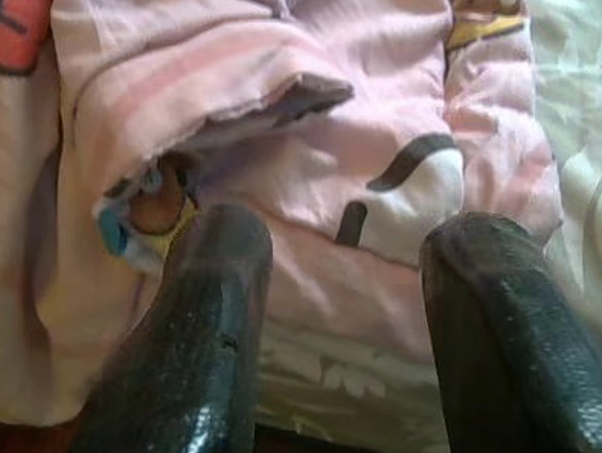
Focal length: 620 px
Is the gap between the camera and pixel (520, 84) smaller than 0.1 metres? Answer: no
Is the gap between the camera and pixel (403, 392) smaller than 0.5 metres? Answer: yes
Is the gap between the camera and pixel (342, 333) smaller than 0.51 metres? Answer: yes
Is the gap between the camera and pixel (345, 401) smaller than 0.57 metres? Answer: yes
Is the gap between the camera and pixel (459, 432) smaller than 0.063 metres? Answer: no
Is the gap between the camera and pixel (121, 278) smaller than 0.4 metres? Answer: yes
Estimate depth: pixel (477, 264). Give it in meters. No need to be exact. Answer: around 0.08 metres
